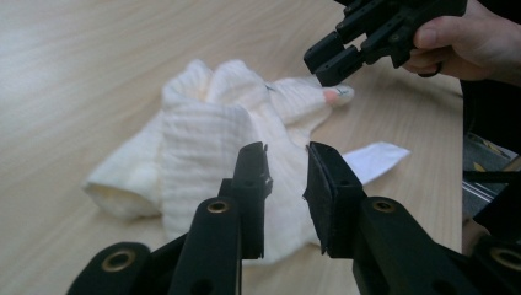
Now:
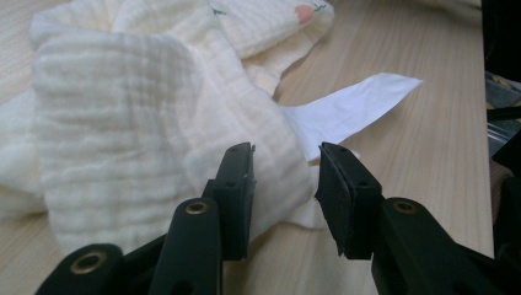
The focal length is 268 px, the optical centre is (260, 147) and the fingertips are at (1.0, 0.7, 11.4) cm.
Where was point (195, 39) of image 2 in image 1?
[253, 108]
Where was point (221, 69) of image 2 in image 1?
[270, 130]
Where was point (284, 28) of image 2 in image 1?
[314, 106]
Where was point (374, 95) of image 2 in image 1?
[376, 157]
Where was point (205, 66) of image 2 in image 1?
[259, 127]
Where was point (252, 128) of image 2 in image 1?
[293, 173]
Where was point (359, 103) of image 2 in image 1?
[365, 163]
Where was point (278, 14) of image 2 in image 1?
[311, 95]
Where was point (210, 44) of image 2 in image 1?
[263, 112]
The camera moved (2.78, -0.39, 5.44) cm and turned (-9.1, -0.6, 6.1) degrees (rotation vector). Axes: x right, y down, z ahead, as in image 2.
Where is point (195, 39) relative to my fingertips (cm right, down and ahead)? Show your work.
Match in image 1: (253, 108)
Lens distortion: small
With the camera's turn undone = (253, 108) rotated by (9.1, 0.6, -6.1) degrees = (249, 64)
Disparity in x = 249 - 195 = 54 px
Pixels from centre = 249 - 260 = -11 px
Depth = (focal length · move right - pixels from centre · move ahead) / disparity = (268 · 2.78 - (-11) · 5.44) / 54 = (745.04 - (-59.84)) / 54 = 804.88 / 54 = 14.9 cm
Right of the camera = (x - centre x) · depth / focal length = (195 - 260) · 14.9 / 268 = -3.6 cm
Down from the camera = (y - centre y) · depth / focal length = (39 - 147) · 14.9 / 268 = -6.0 cm
Offset = (right, down, depth) - fingertips = (-3.6, -6.0, 14.9) - (1.0, 0.7, 11.4) = (-4.6, -6.7, 3.5) cm
If I closed now, would that point be between the fingertips? no
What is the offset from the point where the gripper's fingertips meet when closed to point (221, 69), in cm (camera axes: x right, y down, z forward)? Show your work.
Match in image 1: (270, 130)
Lens distortion: small
With the camera's turn undone = (270, 130) rotated by (9.1, 0.6, -6.1) degrees = (269, 85)
Disparity in x = 269 - 221 = 48 px
Pixels from centre = 269 - 260 = 9 px
Depth = (focal length · move right - pixels from centre · move ahead) / disparity = (268 · 2.78 - 9 · 5.44) / 48 = (745.04 - 48.96) / 48 = 696.08 / 48 = 14.5 cm
Right of the camera = (x - centre x) · depth / focal length = (221 - 260) · 14.5 / 268 = -2.1 cm
Down from the camera = (y - centre y) · depth / focal length = (69 - 147) · 14.5 / 268 = -4.2 cm
Offset = (right, down, depth) - fingertips = (-2.1, -4.2, 14.5) - (1.0, 0.7, 11.4) = (-3.1, -4.9, 3.1) cm
If I closed now, would that point be between the fingertips? no
